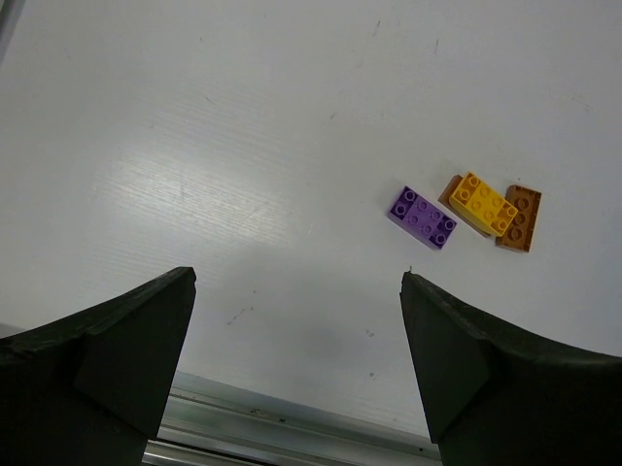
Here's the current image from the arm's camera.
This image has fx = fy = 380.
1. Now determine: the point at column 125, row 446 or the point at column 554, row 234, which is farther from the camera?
point at column 554, row 234
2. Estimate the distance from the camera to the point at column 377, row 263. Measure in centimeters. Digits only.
37.0
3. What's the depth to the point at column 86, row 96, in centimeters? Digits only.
33.6
